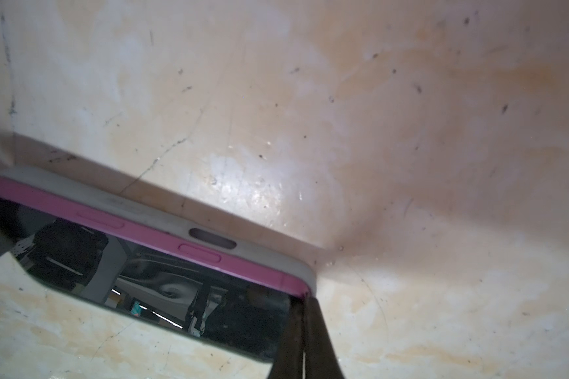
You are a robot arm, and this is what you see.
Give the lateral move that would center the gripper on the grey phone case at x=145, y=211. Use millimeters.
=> Left 67 mm
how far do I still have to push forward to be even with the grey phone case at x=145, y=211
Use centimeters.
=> 2.1 cm
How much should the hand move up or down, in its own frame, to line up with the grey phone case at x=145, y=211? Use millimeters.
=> Up 37 mm
